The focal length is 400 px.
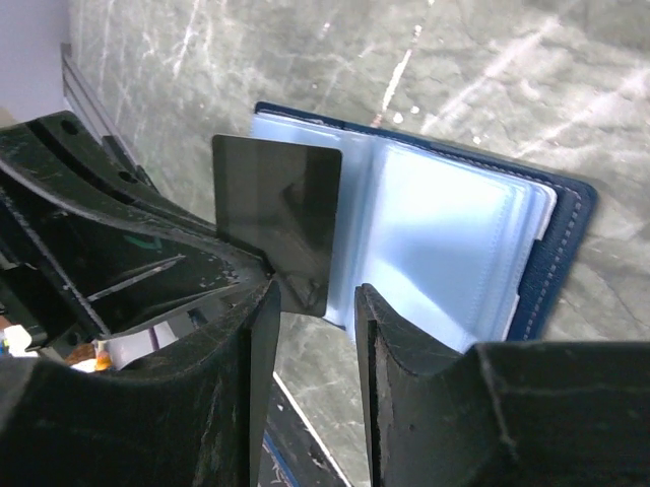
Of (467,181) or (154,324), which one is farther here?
(154,324)

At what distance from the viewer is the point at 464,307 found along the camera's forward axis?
0.476 feet

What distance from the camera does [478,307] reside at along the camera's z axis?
141mm

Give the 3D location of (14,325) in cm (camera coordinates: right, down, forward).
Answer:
(-13.9, 3.7, 17.3)

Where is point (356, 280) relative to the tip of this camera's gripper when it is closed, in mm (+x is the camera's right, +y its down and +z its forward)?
(14, 2, 36)

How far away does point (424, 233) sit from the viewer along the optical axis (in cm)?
15.2

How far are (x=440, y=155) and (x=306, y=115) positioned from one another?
0.269ft

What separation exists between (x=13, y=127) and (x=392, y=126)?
154mm

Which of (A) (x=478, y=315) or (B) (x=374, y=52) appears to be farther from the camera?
(B) (x=374, y=52)

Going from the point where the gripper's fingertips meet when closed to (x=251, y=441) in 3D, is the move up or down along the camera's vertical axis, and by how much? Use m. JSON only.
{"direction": "down", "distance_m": 0.036}

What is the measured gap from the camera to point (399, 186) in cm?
15.6

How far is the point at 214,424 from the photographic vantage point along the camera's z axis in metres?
0.073

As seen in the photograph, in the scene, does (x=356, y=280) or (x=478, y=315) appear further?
(x=356, y=280)

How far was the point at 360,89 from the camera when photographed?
0.174m

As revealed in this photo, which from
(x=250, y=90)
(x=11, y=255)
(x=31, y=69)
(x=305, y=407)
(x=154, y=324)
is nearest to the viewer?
(x=11, y=255)

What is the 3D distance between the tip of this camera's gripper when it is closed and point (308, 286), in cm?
4.2

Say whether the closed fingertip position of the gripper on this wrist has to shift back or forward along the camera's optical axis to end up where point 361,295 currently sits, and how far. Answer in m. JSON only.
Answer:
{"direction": "back", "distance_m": 0.020}

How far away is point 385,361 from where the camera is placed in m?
0.078

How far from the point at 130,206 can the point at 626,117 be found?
0.183m

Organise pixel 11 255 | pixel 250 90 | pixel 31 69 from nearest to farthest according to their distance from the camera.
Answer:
pixel 11 255, pixel 250 90, pixel 31 69

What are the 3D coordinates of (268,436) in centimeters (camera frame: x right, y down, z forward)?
(-4.9, 14.9, 30.1)

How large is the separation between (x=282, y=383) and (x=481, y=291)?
18.0 centimetres

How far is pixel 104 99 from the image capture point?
45.2 centimetres

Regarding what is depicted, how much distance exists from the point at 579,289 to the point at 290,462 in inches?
9.45

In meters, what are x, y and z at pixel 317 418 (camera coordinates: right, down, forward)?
(-0.010, 0.112, 0.251)

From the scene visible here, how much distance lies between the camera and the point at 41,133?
17.0 centimetres
